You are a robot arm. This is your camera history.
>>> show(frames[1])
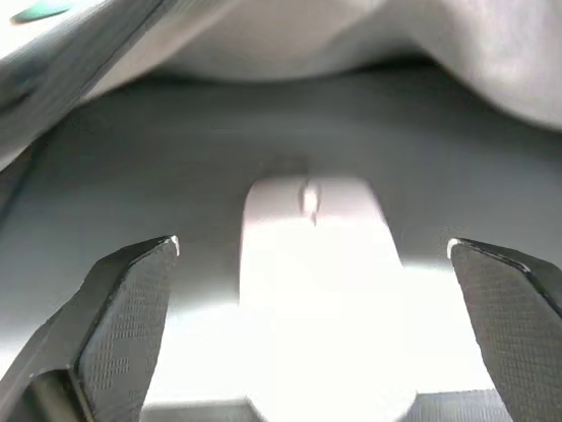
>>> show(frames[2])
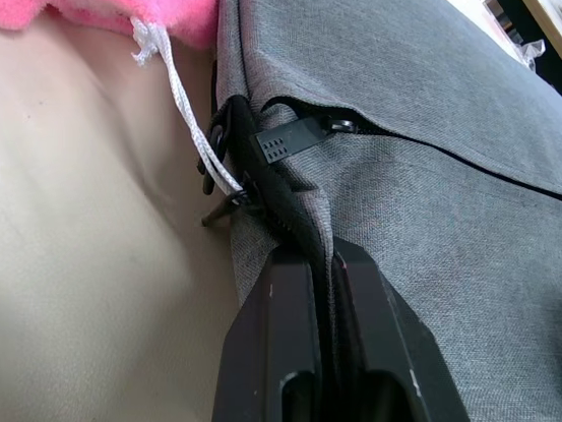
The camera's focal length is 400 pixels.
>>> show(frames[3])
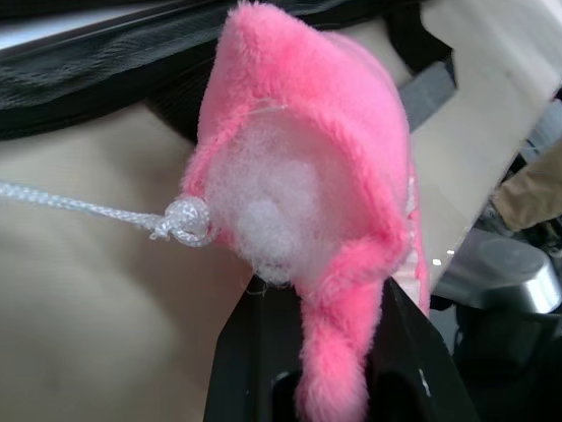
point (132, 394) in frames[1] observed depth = 3 inches.
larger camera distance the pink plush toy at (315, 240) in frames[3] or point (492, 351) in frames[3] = Point (492, 351) in frames[3].
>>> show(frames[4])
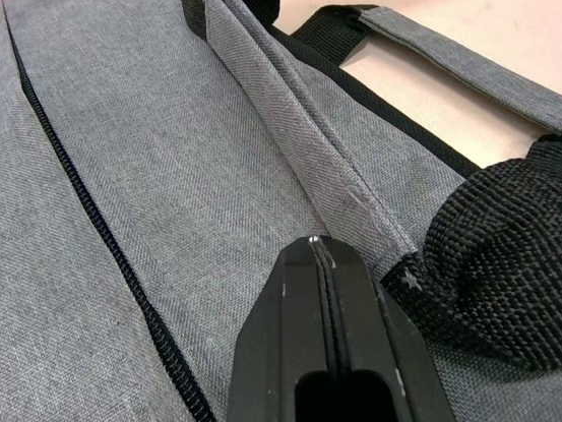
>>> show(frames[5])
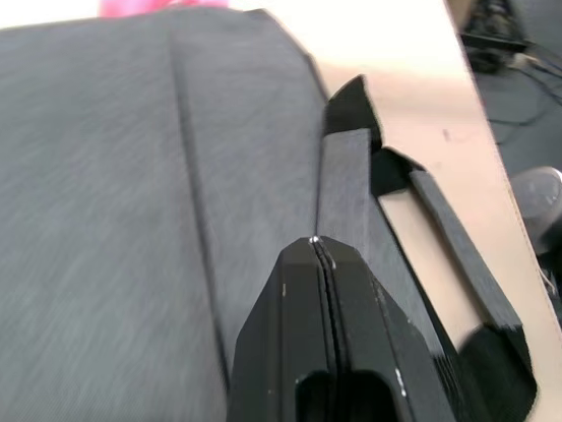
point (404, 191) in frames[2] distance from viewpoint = 5 inches.
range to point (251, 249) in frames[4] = 4 inches.
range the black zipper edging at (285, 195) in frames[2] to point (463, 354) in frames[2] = 3 inches.
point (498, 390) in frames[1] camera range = 3 inches.
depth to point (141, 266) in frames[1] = 3 inches.
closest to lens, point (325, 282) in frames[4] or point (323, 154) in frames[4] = Point (325, 282) in frames[4].
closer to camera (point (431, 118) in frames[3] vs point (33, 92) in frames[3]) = Point (33, 92) in frames[3].
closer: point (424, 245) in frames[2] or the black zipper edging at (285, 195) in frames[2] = The black zipper edging at (285, 195) in frames[2].
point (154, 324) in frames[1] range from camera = 3 inches.
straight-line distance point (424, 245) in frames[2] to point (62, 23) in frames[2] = 5 inches.
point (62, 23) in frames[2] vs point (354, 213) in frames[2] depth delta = 1 inch.
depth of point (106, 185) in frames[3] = 4 inches.
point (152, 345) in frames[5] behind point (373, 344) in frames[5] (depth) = 2 inches.
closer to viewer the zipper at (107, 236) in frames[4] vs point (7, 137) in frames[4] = The zipper at (107, 236) in frames[4].
